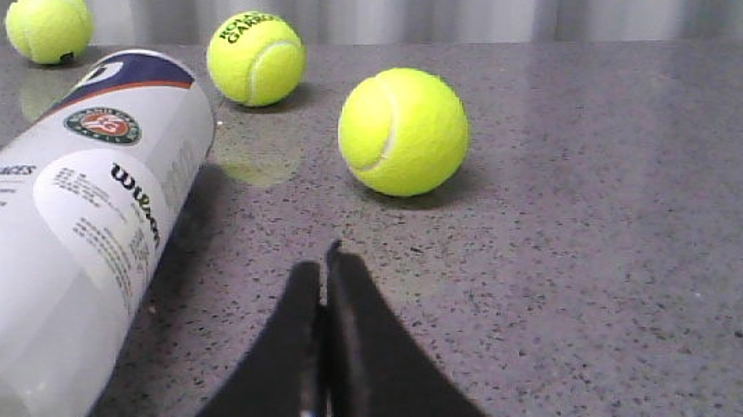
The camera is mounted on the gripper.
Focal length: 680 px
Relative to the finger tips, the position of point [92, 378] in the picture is lower.
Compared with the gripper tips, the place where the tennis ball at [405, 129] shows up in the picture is higher.
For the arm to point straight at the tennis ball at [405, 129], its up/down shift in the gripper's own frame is 4.3 centimeters down.
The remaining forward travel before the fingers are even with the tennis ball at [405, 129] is 19.5 centimeters.
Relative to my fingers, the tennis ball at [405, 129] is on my right.
